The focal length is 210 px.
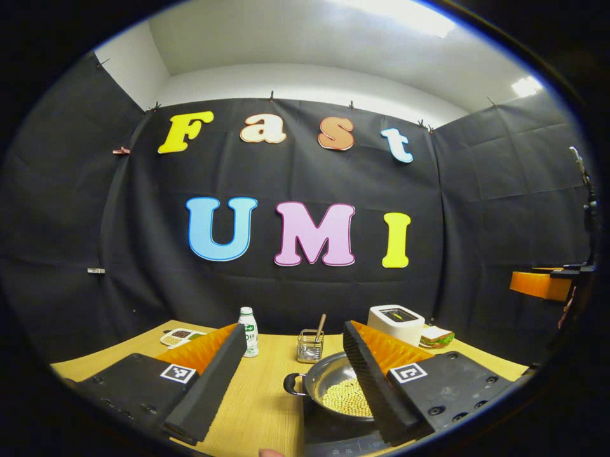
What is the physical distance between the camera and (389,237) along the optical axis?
36.66 inches

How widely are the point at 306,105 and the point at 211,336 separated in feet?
4.23

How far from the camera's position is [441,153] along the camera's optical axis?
1.01 metres

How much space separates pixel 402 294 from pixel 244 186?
0.97 m

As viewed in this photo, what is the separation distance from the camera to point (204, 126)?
34.01 inches

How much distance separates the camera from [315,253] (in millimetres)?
890

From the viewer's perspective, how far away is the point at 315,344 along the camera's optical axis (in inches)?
19.82

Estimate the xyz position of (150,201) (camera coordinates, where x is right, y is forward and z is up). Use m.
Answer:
(-0.733, 0.758, 0.152)

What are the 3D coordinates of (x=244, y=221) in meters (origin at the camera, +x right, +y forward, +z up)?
(-0.262, 0.850, 0.037)

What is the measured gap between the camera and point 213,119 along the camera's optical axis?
880 millimetres

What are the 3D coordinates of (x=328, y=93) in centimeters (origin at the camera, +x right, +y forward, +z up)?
(17.8, 112.4, 107.1)

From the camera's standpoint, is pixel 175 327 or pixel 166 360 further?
pixel 175 327

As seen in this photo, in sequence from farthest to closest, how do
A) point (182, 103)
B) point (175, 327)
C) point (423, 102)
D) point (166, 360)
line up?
point (423, 102) > point (182, 103) > point (175, 327) > point (166, 360)

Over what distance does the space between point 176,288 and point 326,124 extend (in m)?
1.22

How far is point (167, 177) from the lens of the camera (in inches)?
31.16

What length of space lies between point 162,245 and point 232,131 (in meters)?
0.73

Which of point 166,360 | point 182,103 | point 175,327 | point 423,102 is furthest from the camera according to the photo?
point 423,102

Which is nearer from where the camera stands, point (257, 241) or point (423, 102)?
point (257, 241)

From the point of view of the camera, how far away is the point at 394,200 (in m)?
0.97

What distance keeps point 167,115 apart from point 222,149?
535 millimetres

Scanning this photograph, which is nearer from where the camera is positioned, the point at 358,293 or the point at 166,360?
the point at 166,360

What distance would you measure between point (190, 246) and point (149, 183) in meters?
0.44

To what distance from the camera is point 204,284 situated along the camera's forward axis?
0.78 metres
